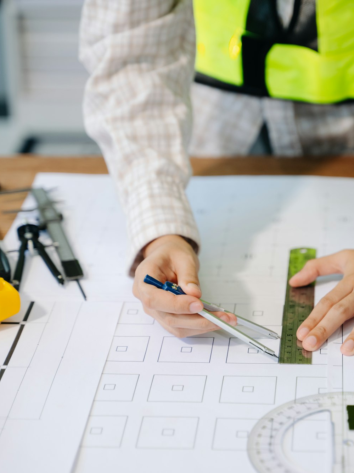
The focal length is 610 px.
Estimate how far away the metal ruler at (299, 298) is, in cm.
79.5
